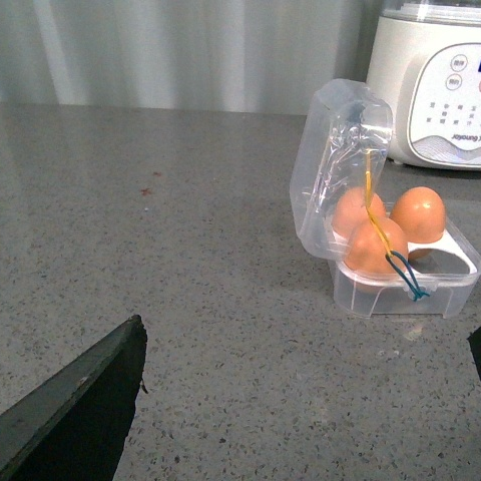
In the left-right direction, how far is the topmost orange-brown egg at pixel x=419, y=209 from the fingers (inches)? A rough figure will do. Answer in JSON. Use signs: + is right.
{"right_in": 4}
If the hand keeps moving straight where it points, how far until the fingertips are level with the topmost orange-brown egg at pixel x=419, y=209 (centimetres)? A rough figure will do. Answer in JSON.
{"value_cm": 18}
